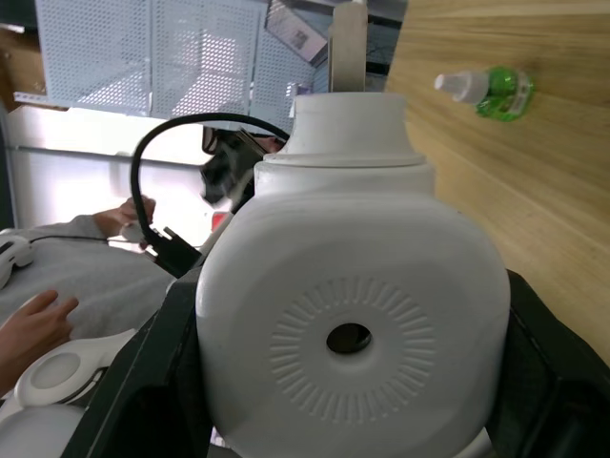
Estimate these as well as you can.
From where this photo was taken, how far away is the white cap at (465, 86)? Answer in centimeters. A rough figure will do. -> Around 32 cm.
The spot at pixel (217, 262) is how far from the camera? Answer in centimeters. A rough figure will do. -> Around 6 cm.
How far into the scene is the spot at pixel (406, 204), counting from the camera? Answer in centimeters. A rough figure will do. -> Around 6 cm.
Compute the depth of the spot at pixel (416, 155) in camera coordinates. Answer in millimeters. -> Around 69 mm.
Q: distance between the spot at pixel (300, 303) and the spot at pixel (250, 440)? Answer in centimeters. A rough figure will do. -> Around 3 cm.
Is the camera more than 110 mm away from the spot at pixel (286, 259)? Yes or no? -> No.
